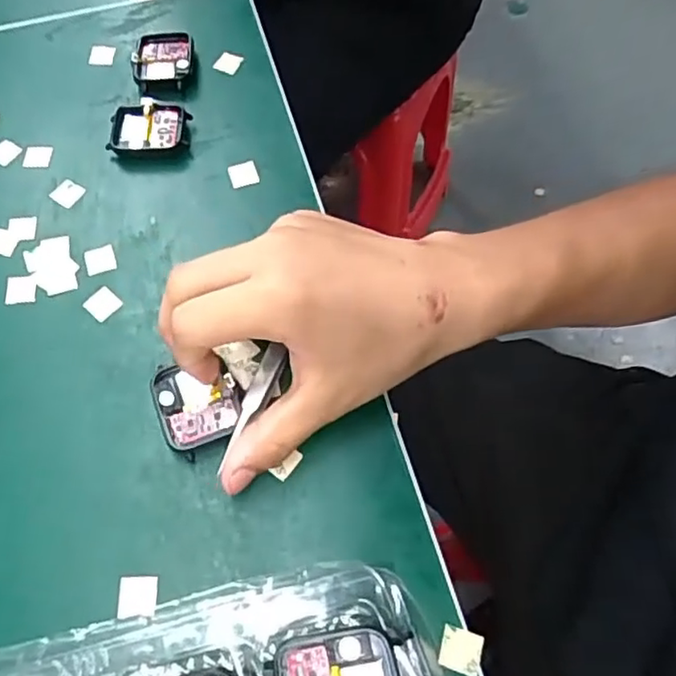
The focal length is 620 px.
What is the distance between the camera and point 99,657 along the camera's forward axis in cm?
22.3

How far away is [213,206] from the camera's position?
344 mm

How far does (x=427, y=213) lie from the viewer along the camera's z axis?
109.2 cm

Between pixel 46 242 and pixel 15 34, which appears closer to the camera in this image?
pixel 46 242

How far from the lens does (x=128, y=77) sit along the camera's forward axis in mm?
379

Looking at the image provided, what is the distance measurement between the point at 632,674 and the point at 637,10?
5.669 ft

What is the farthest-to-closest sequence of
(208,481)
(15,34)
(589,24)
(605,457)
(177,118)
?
(589,24) > (605,457) > (15,34) > (177,118) > (208,481)

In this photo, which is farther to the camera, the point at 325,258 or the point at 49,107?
the point at 49,107

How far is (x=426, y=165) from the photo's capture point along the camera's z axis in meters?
1.247

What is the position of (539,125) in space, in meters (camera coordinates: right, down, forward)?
(0.447, -0.484, 1.451)

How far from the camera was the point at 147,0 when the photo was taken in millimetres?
416

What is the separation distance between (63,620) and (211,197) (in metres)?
0.223

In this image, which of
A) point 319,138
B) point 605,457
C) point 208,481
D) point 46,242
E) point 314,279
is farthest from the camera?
point 319,138

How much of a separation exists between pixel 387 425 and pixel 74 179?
8.97 inches

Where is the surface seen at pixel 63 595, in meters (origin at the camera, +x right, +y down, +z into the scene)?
(-0.117, 0.108, 0.255)

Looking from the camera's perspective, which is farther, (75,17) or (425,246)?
(75,17)

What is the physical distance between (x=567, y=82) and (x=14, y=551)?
4.999 ft

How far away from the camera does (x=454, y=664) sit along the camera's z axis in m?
0.256

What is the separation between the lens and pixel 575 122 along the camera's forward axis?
1.479m

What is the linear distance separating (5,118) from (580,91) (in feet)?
4.642

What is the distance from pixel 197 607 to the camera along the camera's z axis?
0.776 ft

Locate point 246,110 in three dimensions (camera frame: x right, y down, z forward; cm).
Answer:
(-5.8, -14.2, 37.7)

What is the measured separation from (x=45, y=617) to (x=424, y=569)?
0.523 feet
